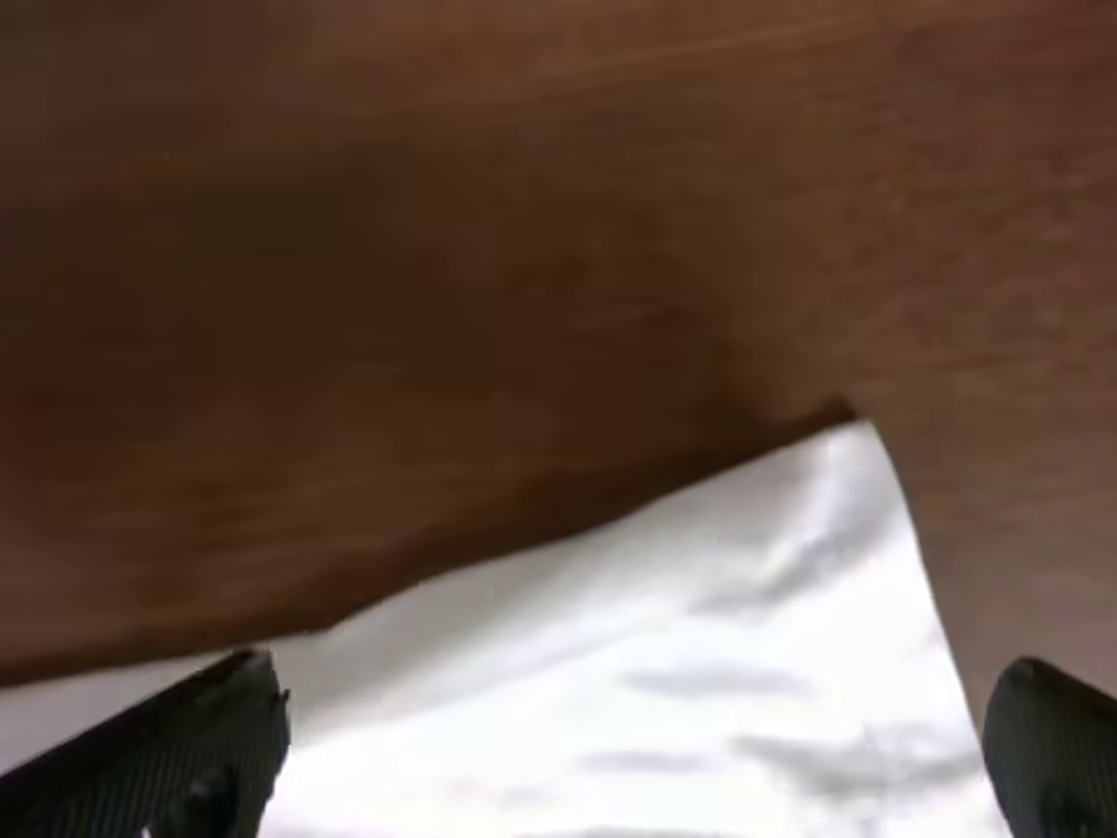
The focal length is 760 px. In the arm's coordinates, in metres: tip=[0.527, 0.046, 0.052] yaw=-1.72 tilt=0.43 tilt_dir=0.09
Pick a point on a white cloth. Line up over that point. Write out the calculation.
White cloth: at (676, 678)
Spot straight below the gripper: (666, 592)
Error right in the picture ≈ 0.003 m
Error up in the picture ≈ -0.018 m
Picture right, in the arm's axes = (cos(yaw), sin(yaw)) = (cos(-1.72), sin(-1.72)) = (-0.149, -0.989)
Picture up, in the arm's axes = (-sin(yaw), cos(yaw)) = (0.989, -0.149)
Move = error right × picture right + error up × picture up = 0.003 × (-0.149, -0.989) + (-0.018) × (0.989, -0.149) = (-0.018, 0.000) m
New position = tip + move = (0.527, 0.046) + (-0.018, 0.000) = (0.509, 0.046) m
Length of the move = √((-0.018)² + 0.000²) = 0.018 m
Lined up before the move (within 0.02 m)? 0.018 < 0.02, so yes
